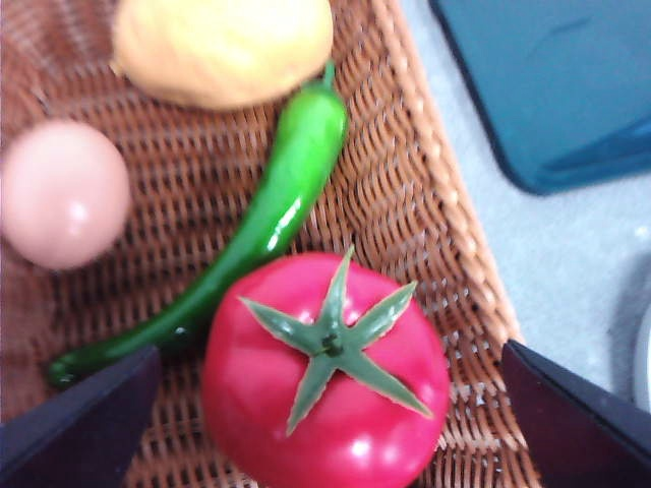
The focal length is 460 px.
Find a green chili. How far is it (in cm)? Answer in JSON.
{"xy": [275, 202], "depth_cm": 18.7}
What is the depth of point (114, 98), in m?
0.223
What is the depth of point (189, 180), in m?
0.217
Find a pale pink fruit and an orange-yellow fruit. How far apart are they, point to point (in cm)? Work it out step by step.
Pale pink fruit: at (62, 194), depth ≈ 16.5 cm
Orange-yellow fruit: at (221, 46), depth ≈ 18.1 cm
Difference across the image ≈ 7.9 cm
Depth difference = 18.1 − 16.5 = 1.6 cm
Straight-line distance = √(difference across the image² + depth difference²) = √(7.9² + 1.6²) = 8.1 cm
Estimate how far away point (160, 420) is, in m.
0.183
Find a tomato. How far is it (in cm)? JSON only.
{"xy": [327, 371], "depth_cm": 12.9}
